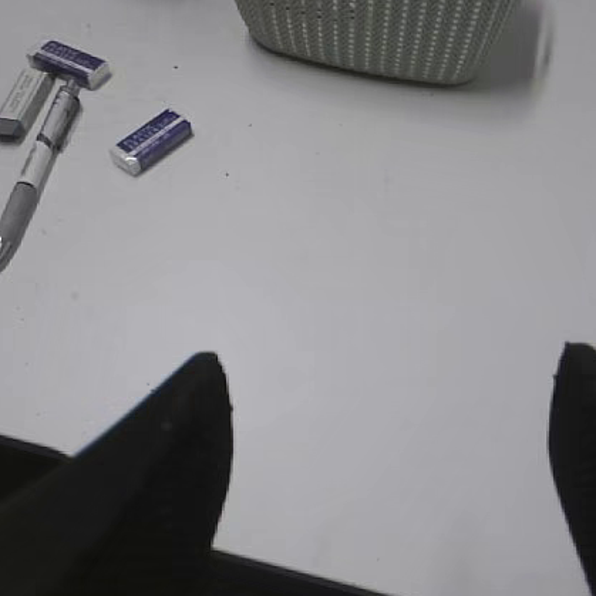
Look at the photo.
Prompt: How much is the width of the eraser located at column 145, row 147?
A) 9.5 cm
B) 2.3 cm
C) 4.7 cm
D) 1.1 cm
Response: B

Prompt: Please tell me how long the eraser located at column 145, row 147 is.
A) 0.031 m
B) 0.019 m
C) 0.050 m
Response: C

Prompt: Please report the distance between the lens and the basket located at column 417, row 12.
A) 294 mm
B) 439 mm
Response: B

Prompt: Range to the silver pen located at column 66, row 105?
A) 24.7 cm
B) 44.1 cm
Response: B

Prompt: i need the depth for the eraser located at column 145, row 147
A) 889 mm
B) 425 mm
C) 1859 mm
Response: B

